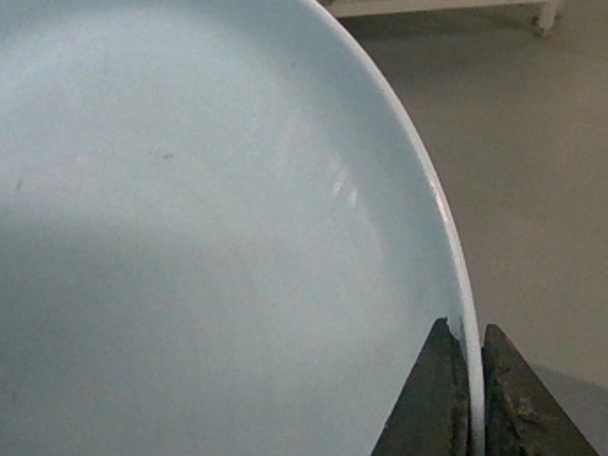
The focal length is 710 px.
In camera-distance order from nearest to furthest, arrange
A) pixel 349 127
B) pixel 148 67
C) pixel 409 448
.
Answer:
pixel 409 448, pixel 349 127, pixel 148 67

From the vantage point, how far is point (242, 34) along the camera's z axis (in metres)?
0.14

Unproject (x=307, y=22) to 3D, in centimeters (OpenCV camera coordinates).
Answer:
(0.1, -3.6, 12.2)

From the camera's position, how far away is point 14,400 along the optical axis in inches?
5.65

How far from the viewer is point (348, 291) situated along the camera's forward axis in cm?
11.8

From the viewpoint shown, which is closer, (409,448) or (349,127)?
(409,448)

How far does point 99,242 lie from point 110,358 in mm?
23

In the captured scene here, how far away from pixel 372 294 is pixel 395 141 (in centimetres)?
2.4

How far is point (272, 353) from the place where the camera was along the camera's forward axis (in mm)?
123

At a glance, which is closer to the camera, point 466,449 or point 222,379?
point 466,449

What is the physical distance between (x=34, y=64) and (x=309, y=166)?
70mm

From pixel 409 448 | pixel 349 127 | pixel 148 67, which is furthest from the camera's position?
pixel 148 67

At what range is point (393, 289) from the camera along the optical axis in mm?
104

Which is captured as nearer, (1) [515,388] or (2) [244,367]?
(1) [515,388]

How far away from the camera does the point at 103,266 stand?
5.64 inches

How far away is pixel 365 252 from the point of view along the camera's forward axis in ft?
0.39

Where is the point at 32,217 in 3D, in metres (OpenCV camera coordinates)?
(-0.055, -0.002, 0.153)

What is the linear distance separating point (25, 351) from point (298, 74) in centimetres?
7.5

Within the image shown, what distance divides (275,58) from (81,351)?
0.07m

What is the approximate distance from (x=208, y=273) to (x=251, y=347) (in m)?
0.02

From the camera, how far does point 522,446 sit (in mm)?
73

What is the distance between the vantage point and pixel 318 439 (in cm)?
10.9

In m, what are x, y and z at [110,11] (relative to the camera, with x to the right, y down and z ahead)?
(-0.040, -0.045, 0.151)
